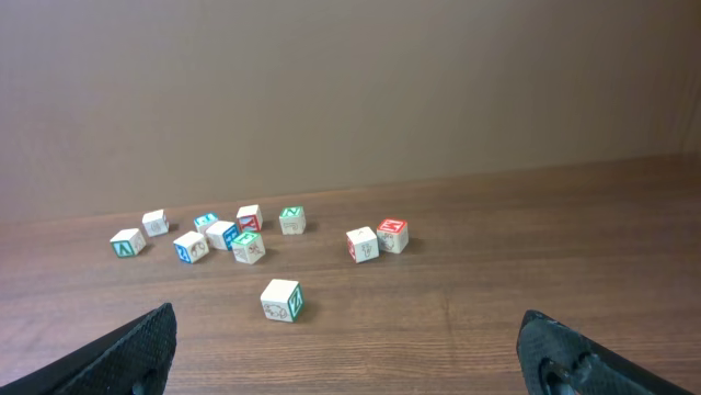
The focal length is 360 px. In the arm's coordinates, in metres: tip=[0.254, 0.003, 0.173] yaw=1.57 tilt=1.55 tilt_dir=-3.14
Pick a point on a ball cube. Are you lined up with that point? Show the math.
Ball cube: at (364, 250)
Where the gripper would land, going straight down: below the image
Error right in the image ≈ -0.004 m
Error up in the image ≈ 0.287 m
Image right, in the arm's axes = (cos(yaw), sin(yaw)) = (cos(1.57), sin(1.57)) = (0.001, 1.000)
Image up, in the arm's axes = (-sin(yaw), cos(yaw)) = (-1.000, 0.001)
Move = error right * image right + error up * image up = -0.004 * (0.001, 1.000) + 0.287 * (-1.000, 0.001) = (-0.287, -0.004) m
Goal = tip + move = (0.254, 0.003) + (-0.287, -0.004) = (-0.033, -0.001) m
Distance to move = sqrt((-0.287)^2 + (-0.004)^2) = 0.287 m
Lined up (within 0.02 m)? 0.287 >= 0.02, so no
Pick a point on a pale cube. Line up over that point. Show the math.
Pale cube: at (246, 245)
Where the gripper would land, going straight down: below the image
Error right in the image ≈ -0.152 m
Error up in the image ≈ 0.309 m
Image right, in the arm's axes = (cos(yaw), sin(yaw)) = (cos(1.57), sin(1.57)) = (0.001, 1.000)
Image up, in the arm's axes = (-sin(yaw), cos(yaw)) = (-1.000, 0.001)
Move = error right * image right + error up * image up = -0.152 * (0.001, 1.000) + 0.309 * (-1.000, 0.001) = (-0.309, -0.152) m
Goal = tip + move = (0.254, 0.003) + (-0.309, -0.152) = (-0.055, -0.149) m
Distance to move = sqrt((-0.309)^2 + (-0.152)^2) = 0.344 m
Lined up to begin with (within 0.02 m)? 0.344 >= 0.02, so no
